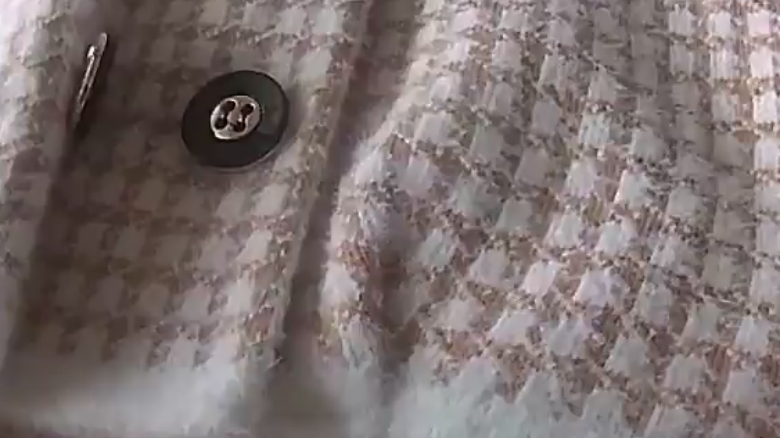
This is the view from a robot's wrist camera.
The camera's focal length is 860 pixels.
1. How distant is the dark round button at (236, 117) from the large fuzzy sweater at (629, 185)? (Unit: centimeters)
9.4
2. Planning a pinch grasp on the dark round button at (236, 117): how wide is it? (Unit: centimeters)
2.7
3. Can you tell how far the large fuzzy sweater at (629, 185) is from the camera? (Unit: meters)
0.188
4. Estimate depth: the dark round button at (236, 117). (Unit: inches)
7.9
